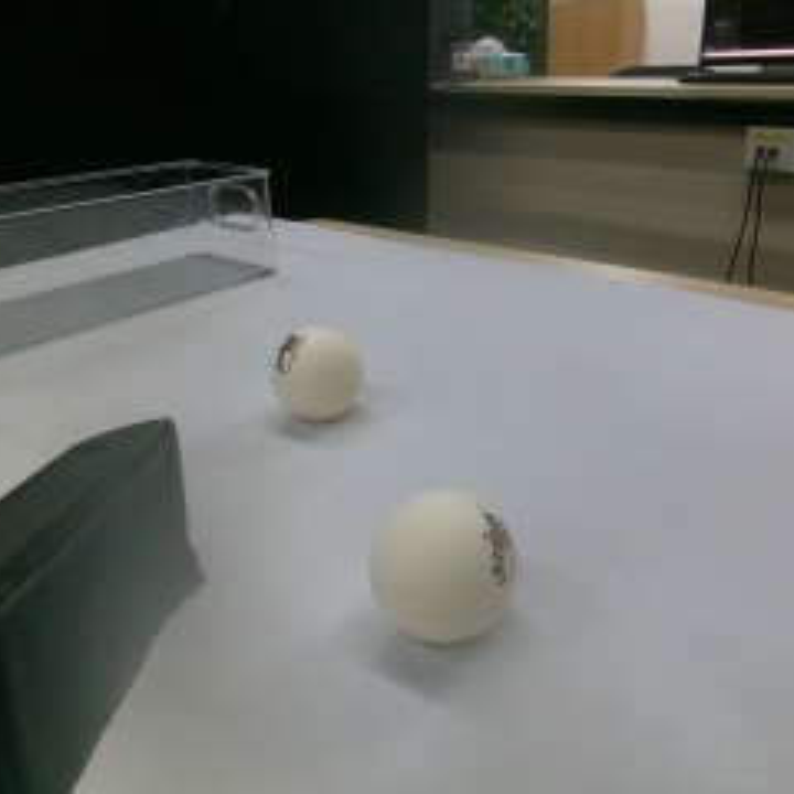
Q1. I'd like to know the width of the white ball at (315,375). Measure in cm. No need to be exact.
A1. 4

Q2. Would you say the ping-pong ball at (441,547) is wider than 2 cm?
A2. Yes.

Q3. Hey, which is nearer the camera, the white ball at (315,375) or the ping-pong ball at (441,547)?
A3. ping-pong ball

